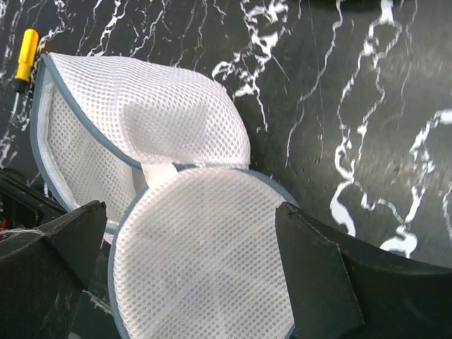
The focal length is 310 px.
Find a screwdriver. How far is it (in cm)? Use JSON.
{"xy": [26, 60], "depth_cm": 45.6}
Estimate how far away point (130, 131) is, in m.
0.221
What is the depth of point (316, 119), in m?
0.265
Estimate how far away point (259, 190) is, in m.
0.241
